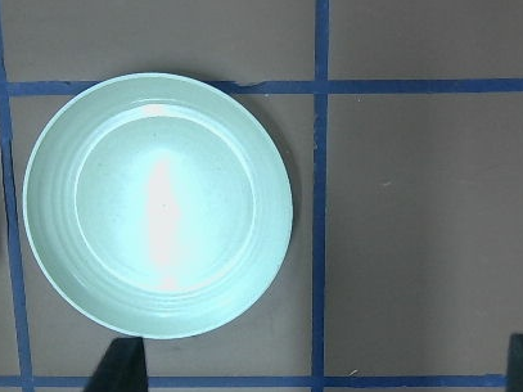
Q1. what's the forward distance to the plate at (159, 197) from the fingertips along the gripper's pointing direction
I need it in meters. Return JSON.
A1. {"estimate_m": 0.293}

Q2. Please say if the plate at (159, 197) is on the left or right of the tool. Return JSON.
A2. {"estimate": "left"}

